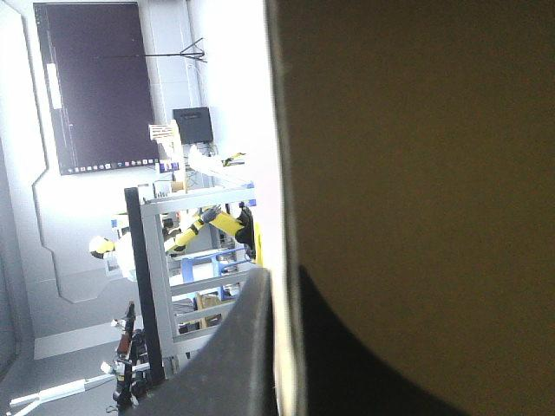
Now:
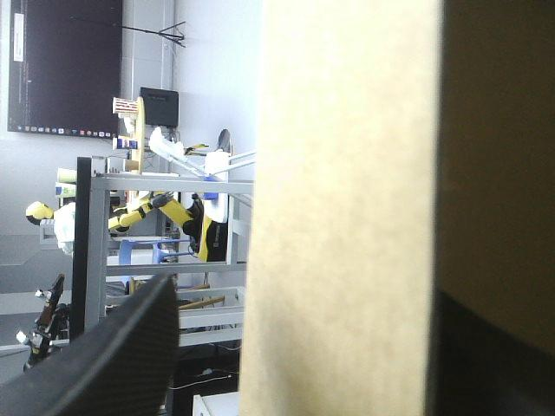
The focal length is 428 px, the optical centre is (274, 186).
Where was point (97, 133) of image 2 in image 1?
[141, 162]
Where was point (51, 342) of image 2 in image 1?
[133, 368]
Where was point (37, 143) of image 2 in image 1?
[89, 182]
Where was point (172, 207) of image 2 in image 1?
[222, 219]
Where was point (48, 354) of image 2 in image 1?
[133, 380]
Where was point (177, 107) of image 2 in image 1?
[210, 122]
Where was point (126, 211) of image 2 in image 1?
[180, 231]
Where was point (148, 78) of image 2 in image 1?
[178, 99]
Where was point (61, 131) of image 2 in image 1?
[107, 166]
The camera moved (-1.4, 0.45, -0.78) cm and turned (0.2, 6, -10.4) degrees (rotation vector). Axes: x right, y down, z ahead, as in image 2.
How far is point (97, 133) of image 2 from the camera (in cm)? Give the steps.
In image 1: (141, 162)
Lens distortion: small
Without the rotation = (141, 162) rotated by (-0.2, -6, 10.4) degrees = (97, 134)
Shift in y = 134 - 133 = 1 px, too small to triangulate
Estimated depth: about 579.2 cm
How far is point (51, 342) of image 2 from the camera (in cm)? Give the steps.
In image 1: (133, 368)
Lens distortion: small
Without the rotation = (133, 368) rotated by (-0.2, -6, 10.4) degrees = (49, 344)
Shift in x = 49 - 51 = -2 px, too small to triangulate
Estimated depth: about 214.5 cm
